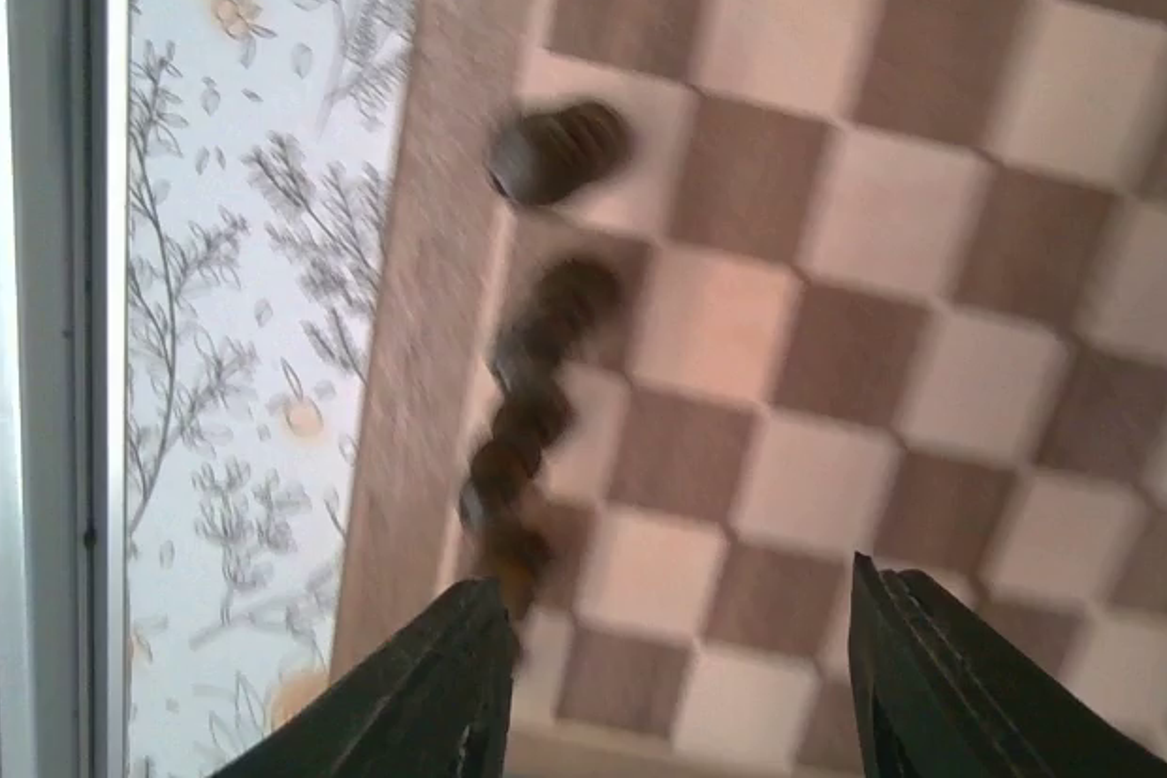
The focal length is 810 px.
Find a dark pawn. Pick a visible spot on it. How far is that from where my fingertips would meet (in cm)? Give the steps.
Where the fingertips would meet: pixel (697, 620), depth ≈ 9.5 cm
Dark pawn: pixel (558, 151), depth ≈ 10.9 cm
Forward = object depth − fingertip depth = 10.9 − 9.5 = 1.4 cm
Right of the fingertips ≈ -1.8 cm
Down from the fingertips ≈ -5.8 cm
Straight-line distance = √(forward² + right² + down²) = √(1.4² + (-1.8)² + (-5.8)²) = 6.2 cm
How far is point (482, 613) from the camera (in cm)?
8.5
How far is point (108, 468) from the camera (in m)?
0.217
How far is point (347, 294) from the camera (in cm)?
19.5
